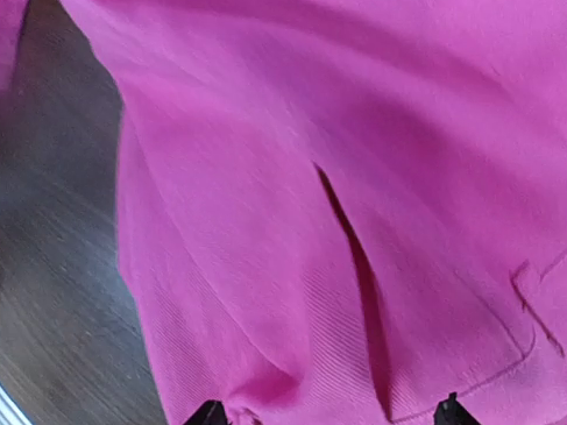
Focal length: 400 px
pixel column 544, row 18 depth from viewpoint: 0.13 m
which nearer pixel column 465, row 199 or pixel column 70, row 368: Pixel column 465, row 199
pixel column 323, row 266 camera distance: 0.14 m
pixel column 344, row 236 depth estimate: 0.13 m
